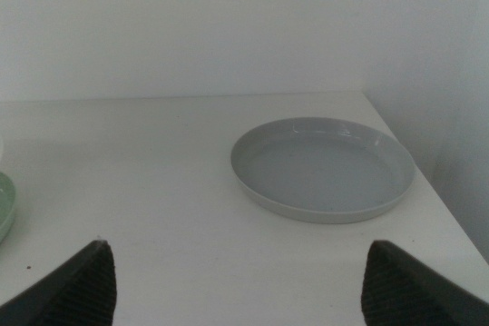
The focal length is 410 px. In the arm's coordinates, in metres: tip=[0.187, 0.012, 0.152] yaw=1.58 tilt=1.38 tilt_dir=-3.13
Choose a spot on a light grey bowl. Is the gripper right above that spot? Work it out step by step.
Light grey bowl: at (325, 171)
Where the gripper would land: below the image
Gap right in the image ≈ 0.104 m
Gap up in the image ≈ 0.280 m
Image right, in the arm's axes = (cos(yaw), sin(yaw)) = (cos(1.58), sin(1.58)) = (-0.009, 1.000)
Image up, in the arm's axes = (-sin(yaw), cos(yaw)) = (-1.000, -0.009)
Move = gap right · image right + gap up · image up = 0.104 · (-0.009, 1.000) + 0.280 · (-1.000, -0.009) = (-0.281, 0.101) m
New position = tip + move = (0.187, 0.012) + (-0.281, 0.101) = (-0.094, 0.113) m
Length of the move = √((-0.281)² + 0.101²) = 0.299 m
Lined up (within 0.02 m)? 0.299 ≥ 0.02, so no
